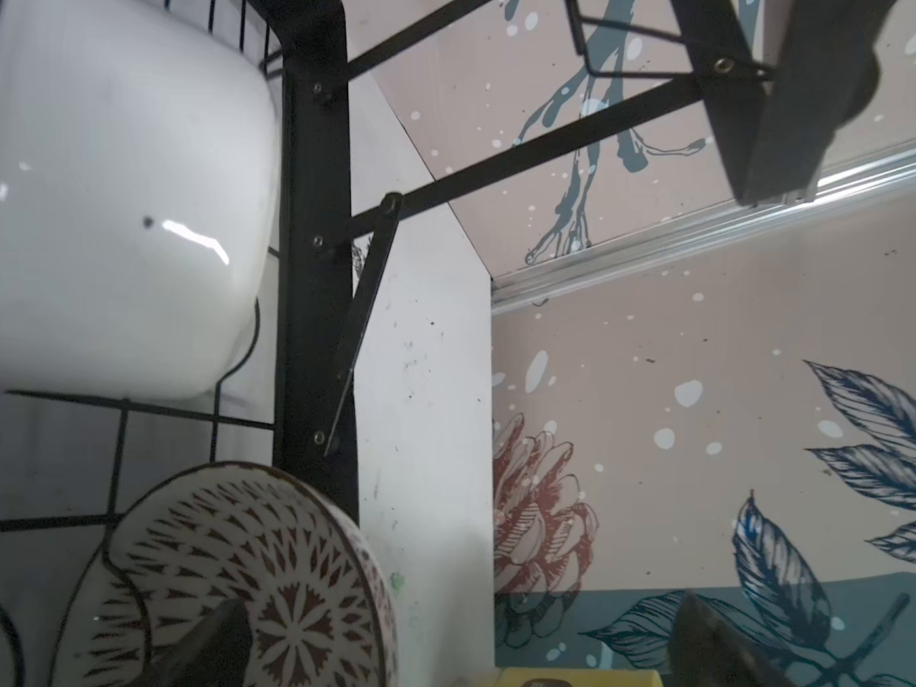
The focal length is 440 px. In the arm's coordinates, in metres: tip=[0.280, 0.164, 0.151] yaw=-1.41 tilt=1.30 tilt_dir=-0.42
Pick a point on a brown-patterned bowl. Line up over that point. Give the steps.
Brown-patterned bowl: at (231, 532)
Spot straight below the gripper: (89, 616)
Error right in the picture ≈ 0.020 m
Error up in the picture ≈ 0.025 m
Picture right, in the arm's axes = (cos(yaw), sin(yaw)) = (cos(-1.41), sin(-1.41)) = (0.160, -0.987)
Picture up, in the arm's axes = (-sin(yaw), cos(yaw)) = (0.987, 0.160)
Move = error right * picture right + error up * picture up = 0.020 * (0.160, -0.987) + 0.025 * (0.987, 0.160) = (0.028, -0.016) m
New position = tip + move = (0.280, 0.164) + (0.028, -0.016) = (0.308, 0.148) m
Length of the move = sqrt(0.028^2 + (-0.016)^2) = 0.032 m
Lined up before the move (within 0.02 m)? 0.032 >= 0.02, so no
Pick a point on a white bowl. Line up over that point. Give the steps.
White bowl: at (126, 153)
Spot straight below the gripper: (89, 616)
Error right in the picture ≈ -0.069 m (measured parallel to the ground, though from here the point appears right of the landing spot)
Error up in the picture ≈ 0.082 m
Picture right, in the arm's axes = (cos(yaw), sin(yaw)) = (cos(-1.41), sin(-1.41)) = (0.160, -0.987)
Picture up, in the arm's axes = (-sin(yaw), cos(yaw)) = (0.987, 0.160)
Move = error right * picture right + error up * picture up = -0.069 * (0.160, -0.987) + 0.082 * (0.987, 0.160) = (0.070, 0.081) m
New position = tip + move = (0.280, 0.164) + (0.070, 0.081) = (0.350, 0.245) m
Length of the move = sqrt(0.070^2 + 0.081^2) = 0.107 m
Lined up before the move (within 0.02 m)? 0.107 >= 0.02, so no
